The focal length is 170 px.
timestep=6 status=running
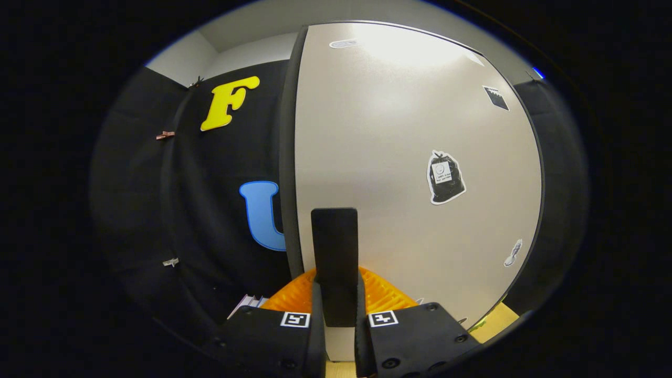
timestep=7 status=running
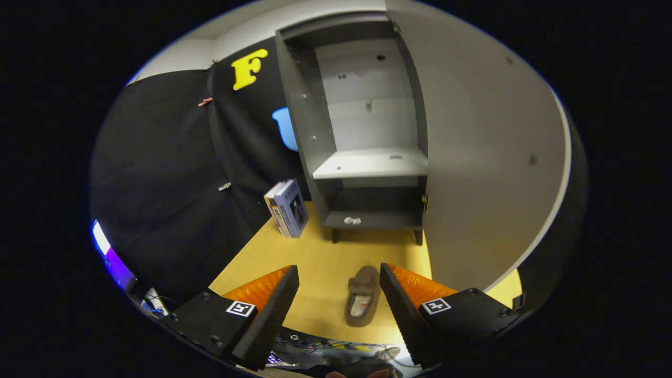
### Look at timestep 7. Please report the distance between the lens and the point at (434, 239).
14.2in

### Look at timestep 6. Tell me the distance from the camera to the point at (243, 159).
22.1in

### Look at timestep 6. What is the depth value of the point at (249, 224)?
21.2in

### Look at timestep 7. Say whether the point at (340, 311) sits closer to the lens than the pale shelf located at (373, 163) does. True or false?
True

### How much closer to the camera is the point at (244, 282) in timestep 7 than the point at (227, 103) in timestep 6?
3.0in

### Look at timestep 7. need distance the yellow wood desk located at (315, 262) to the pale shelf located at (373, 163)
18.2in

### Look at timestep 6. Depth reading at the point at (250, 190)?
21.6in

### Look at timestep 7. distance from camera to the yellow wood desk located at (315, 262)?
22.9in

